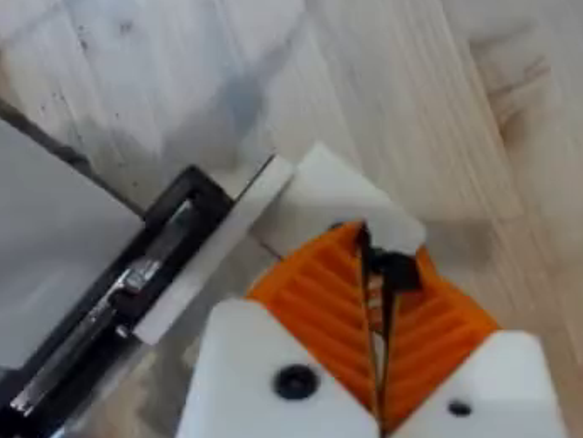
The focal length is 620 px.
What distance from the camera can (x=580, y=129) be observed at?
1.259 feet

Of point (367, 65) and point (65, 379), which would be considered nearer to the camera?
point (65, 379)

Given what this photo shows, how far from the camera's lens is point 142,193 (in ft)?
1.291

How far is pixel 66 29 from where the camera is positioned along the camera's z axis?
396 millimetres

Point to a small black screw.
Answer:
(396,271)

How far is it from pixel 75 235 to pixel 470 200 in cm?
27.1

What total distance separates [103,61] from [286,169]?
0.781 ft

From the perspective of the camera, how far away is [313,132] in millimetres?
390

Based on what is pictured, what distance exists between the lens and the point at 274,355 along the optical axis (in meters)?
0.126

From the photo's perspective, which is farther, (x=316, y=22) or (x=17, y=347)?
(x=316, y=22)

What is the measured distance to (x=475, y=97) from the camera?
0.386 metres

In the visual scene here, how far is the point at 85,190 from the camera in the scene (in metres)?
0.173

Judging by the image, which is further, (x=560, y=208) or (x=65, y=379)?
(x=560, y=208)

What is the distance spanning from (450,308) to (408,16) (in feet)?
0.944

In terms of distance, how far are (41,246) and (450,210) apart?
272 mm

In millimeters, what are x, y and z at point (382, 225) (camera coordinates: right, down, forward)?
(33, 2, 219)

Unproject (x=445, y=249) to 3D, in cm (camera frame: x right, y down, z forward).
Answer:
(9.8, 1.9, 38.6)

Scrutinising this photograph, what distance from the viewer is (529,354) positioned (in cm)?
12.9
